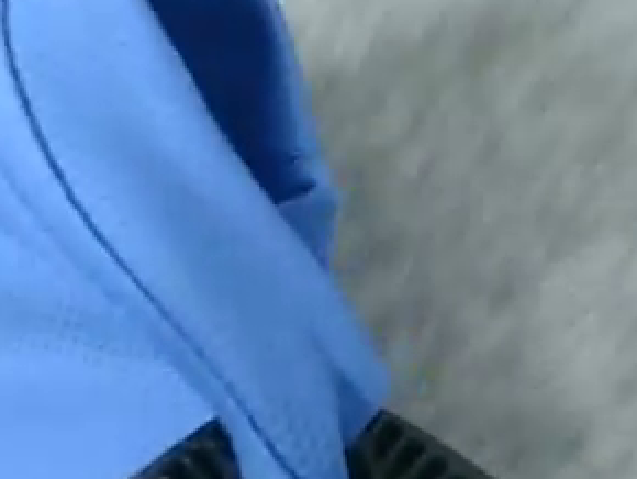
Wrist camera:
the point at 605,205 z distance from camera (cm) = 15.4
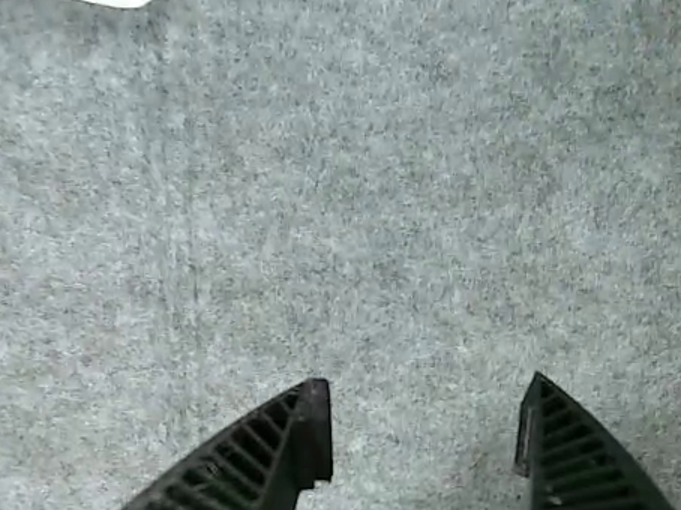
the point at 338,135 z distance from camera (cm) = 22.9
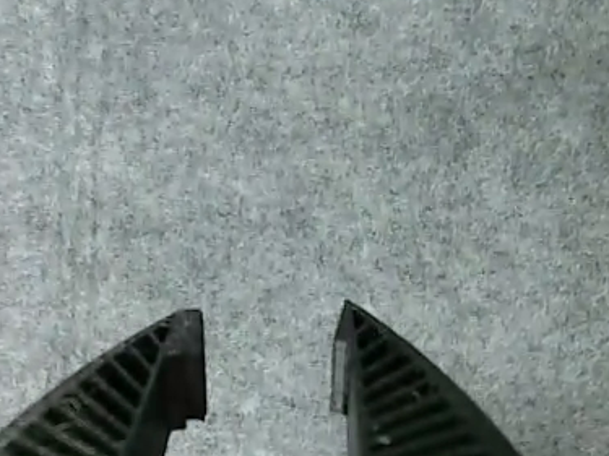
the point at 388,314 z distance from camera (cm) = 25.8
